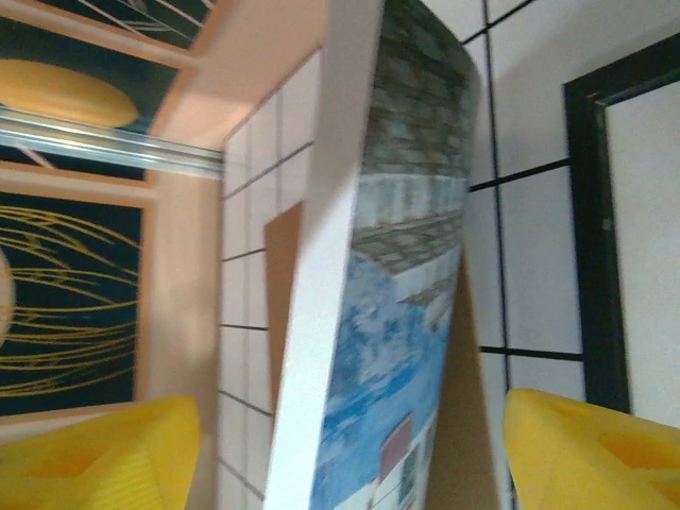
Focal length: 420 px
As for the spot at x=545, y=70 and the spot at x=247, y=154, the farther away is the spot at x=247, y=154.
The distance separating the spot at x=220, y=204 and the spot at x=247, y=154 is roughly 17.9 cm.
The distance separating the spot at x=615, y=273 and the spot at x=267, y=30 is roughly 38.2 cm.
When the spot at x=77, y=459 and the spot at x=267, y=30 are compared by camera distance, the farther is the spot at x=267, y=30.
